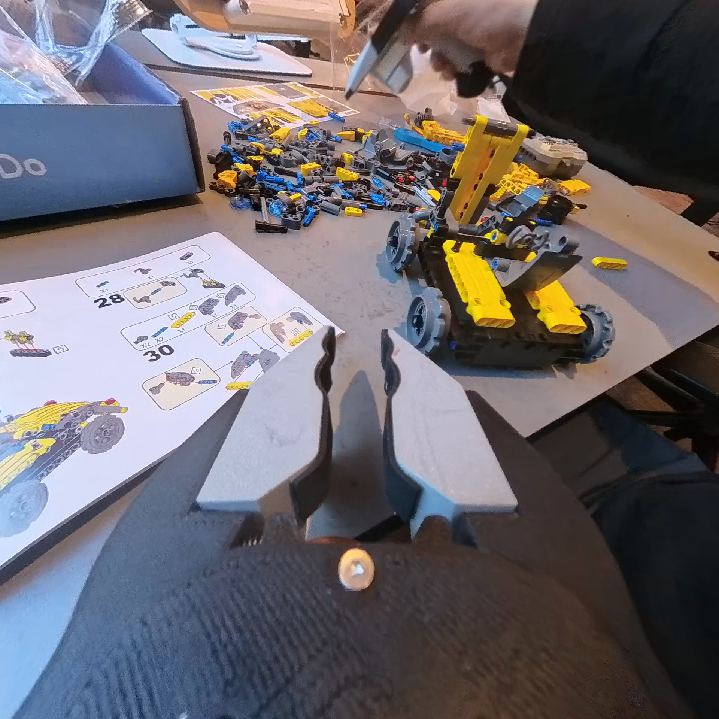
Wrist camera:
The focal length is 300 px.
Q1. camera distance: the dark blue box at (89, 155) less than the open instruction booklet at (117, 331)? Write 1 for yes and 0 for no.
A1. 0

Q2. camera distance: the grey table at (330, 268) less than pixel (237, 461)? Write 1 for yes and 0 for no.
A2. 0

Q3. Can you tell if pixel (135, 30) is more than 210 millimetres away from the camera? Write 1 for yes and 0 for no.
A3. 1

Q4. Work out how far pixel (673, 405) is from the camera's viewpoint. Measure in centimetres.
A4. I'd estimate 100.6 centimetres.

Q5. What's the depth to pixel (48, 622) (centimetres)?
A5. Around 9.3 centimetres.

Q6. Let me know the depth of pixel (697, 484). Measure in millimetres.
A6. The depth is 209 millimetres.

